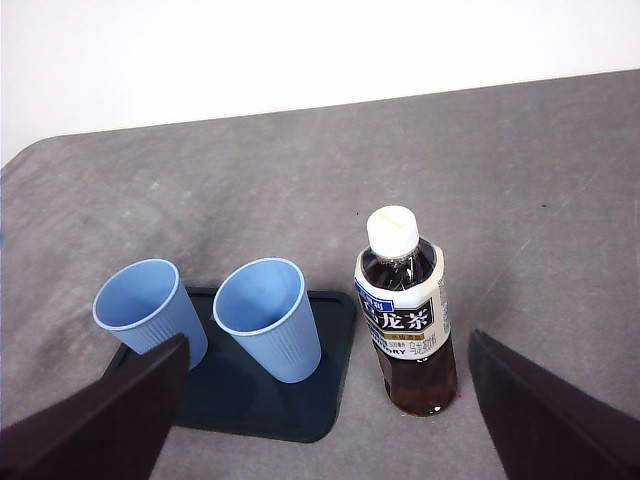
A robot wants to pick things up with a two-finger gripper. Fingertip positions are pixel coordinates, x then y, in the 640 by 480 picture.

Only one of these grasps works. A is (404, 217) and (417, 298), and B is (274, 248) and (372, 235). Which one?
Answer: A

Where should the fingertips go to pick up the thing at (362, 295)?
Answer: [[334, 267], [463, 257]]

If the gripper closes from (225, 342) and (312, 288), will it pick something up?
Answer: Yes

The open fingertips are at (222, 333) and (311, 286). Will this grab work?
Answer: Yes

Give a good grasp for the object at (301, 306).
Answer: [[224, 338], [311, 287]]

